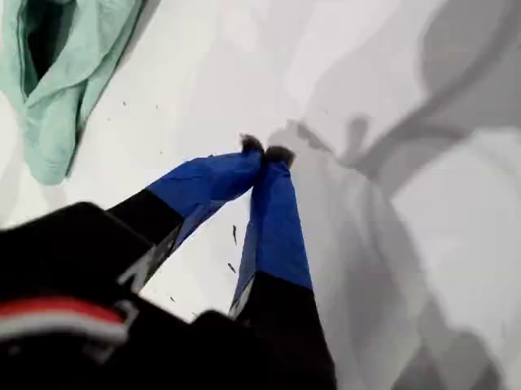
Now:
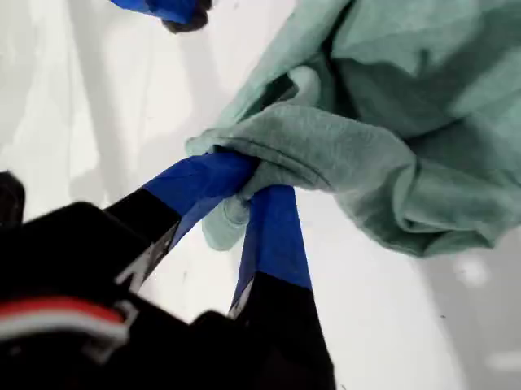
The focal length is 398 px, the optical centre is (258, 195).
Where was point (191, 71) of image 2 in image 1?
out of view
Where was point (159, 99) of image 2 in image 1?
out of view
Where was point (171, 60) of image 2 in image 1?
out of view
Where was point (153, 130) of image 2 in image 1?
out of view
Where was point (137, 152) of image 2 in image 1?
out of view
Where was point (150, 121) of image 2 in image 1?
out of view
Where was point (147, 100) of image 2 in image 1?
out of view
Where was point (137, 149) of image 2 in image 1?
out of view
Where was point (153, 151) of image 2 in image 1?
out of view
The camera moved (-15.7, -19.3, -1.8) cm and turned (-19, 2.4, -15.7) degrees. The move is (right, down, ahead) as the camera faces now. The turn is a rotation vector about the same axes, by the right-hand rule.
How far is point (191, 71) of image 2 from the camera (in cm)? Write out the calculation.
Same point in image 1: out of view, so can't triangulate
Depth ≈ 32.2 cm
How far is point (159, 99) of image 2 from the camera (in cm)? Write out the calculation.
Same point in image 1: out of view, so can't triangulate
Depth ≈ 35.4 cm
